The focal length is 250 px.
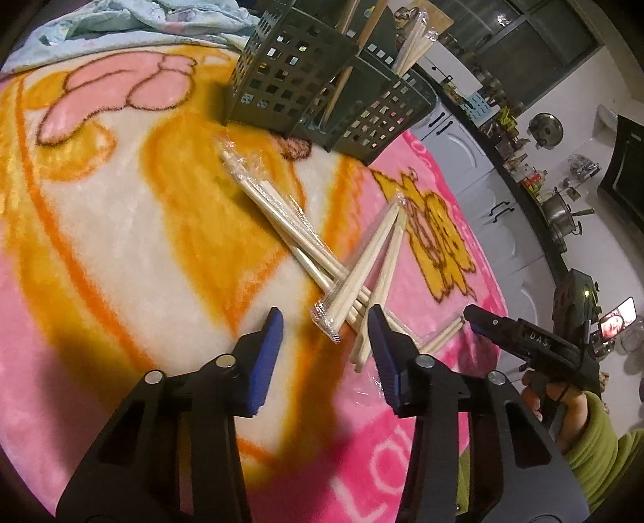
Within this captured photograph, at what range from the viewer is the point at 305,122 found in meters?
0.200

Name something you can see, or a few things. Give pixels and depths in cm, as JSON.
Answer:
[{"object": "black caddy", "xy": [306, 81], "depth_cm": 15.8}, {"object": "blanket", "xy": [121, 225], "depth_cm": 9.2}]

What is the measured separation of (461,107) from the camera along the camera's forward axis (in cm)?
132.8

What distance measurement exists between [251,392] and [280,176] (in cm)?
14.9

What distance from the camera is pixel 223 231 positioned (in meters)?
0.127

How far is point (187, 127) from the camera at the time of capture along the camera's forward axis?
14.3 centimetres

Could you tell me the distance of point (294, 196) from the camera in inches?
6.84

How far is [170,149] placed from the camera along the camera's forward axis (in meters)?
0.128

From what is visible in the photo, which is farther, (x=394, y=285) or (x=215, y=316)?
(x=394, y=285)

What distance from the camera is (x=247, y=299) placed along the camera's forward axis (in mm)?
119

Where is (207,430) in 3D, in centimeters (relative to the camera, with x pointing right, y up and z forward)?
(-3.0, -4.5, 4.8)

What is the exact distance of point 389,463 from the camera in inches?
4.43

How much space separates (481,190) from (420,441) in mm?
1516

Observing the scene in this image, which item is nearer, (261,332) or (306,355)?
(261,332)

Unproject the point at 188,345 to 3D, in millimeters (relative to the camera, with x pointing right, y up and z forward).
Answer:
(-57, -38, 91)

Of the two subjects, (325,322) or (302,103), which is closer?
(325,322)

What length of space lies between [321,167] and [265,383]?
18.4 cm

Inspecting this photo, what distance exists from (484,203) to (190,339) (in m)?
1.391
